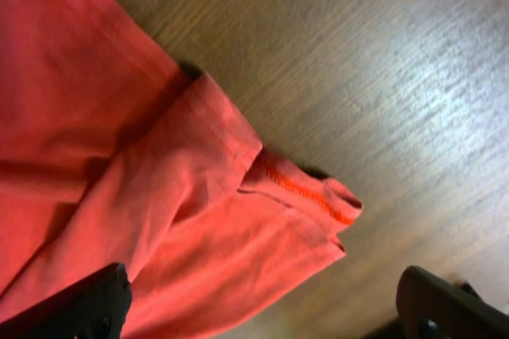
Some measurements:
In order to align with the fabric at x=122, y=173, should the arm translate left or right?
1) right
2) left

2)

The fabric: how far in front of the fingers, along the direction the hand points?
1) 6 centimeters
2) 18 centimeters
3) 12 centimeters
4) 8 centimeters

4)

